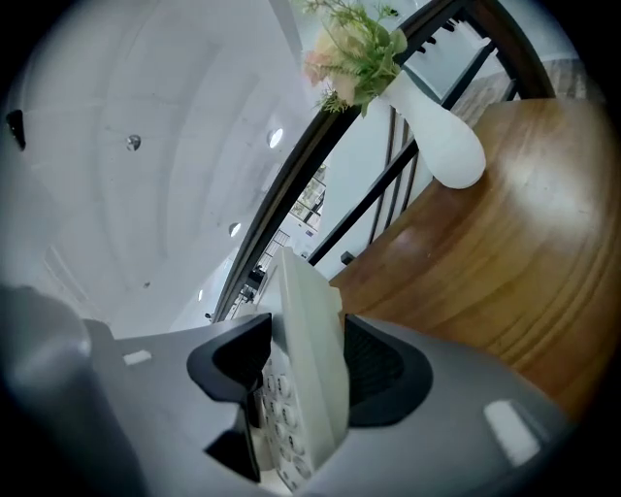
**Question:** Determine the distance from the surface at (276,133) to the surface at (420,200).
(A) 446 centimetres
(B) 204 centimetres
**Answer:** A

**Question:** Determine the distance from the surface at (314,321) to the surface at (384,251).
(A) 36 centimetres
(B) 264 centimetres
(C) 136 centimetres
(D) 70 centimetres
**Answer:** A

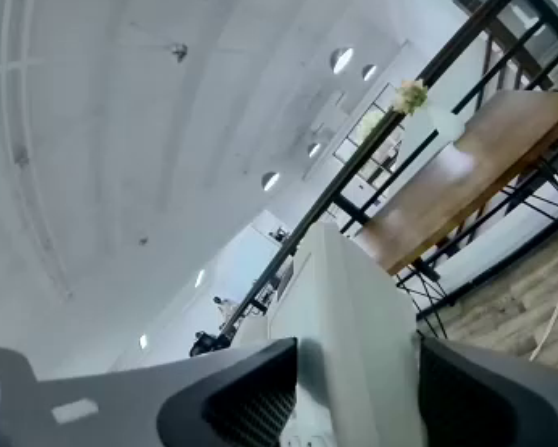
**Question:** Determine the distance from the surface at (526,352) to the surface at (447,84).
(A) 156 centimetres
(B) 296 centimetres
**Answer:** B

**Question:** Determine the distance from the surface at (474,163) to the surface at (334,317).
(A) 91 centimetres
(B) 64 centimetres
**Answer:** A

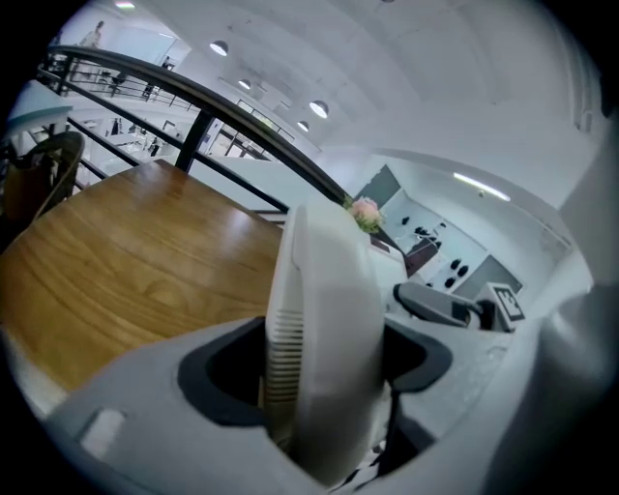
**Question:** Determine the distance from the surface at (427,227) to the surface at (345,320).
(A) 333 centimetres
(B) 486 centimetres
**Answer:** B

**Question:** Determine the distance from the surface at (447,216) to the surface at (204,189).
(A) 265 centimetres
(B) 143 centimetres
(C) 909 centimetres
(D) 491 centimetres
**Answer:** D

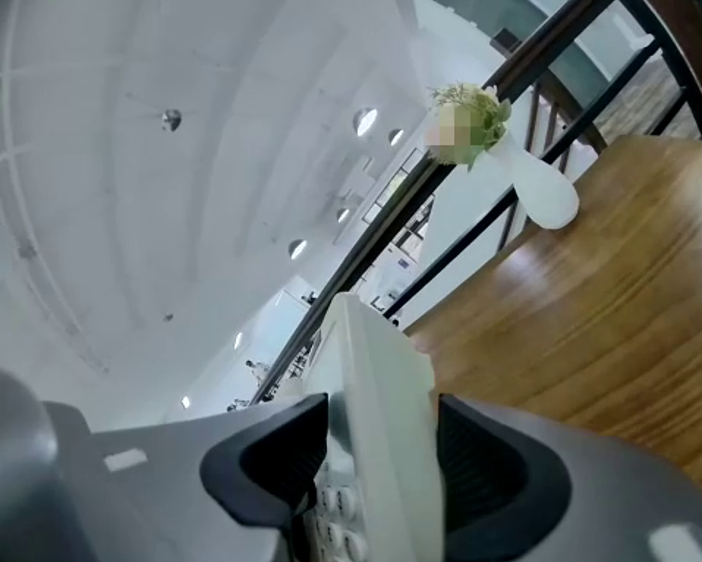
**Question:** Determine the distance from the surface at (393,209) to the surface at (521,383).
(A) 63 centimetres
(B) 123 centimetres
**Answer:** A

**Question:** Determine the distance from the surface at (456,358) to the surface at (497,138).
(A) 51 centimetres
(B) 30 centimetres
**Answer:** A

